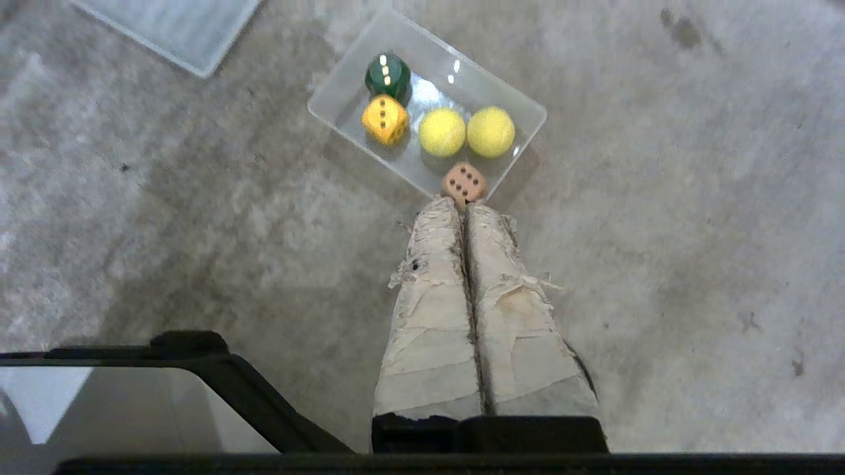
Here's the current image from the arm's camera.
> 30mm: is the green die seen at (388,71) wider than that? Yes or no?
yes
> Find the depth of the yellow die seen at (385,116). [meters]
about 0.571m
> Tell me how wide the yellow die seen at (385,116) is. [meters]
about 0.060m
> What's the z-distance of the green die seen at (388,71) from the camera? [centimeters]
about 57.4cm
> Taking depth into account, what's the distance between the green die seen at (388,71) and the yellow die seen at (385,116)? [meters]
about 0.062m
